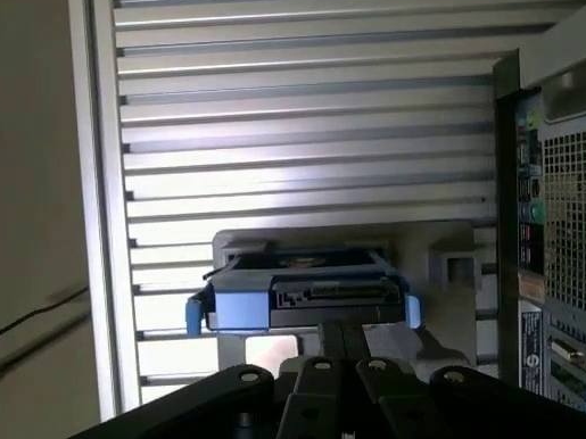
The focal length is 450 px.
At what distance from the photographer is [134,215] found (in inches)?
15.05

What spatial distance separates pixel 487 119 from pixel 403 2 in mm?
120

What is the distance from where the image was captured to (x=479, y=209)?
371 mm

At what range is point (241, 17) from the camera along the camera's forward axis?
1.209 feet

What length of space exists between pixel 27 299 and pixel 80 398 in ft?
0.995

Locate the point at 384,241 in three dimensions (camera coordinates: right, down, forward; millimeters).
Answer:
(76, 18, 374)

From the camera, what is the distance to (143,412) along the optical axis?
9.5cm

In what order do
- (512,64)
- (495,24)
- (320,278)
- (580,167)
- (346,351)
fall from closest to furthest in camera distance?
(346,351) < (320,278) < (580,167) < (512,64) < (495,24)

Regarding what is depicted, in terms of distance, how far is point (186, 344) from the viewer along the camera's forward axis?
387 mm

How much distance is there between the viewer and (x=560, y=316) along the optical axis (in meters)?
0.299

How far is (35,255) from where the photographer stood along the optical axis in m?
1.209

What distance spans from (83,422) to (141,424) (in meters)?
1.380

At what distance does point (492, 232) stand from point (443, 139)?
0.089 metres

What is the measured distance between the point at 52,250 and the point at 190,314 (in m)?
1.149

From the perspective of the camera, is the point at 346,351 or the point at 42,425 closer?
the point at 346,351

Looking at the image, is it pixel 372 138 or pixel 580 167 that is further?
pixel 372 138

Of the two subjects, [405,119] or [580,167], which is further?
[405,119]

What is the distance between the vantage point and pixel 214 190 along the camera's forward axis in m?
0.378

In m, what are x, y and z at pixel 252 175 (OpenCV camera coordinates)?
(-0.034, -0.037, 0.376)

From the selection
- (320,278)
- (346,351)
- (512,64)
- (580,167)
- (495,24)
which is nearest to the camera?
(346,351)

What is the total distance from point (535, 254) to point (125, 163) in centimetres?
33.3

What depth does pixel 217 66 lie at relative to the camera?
0.372 meters

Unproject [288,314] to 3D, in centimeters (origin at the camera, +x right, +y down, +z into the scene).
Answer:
(-0.2, 4.7, 22.6)
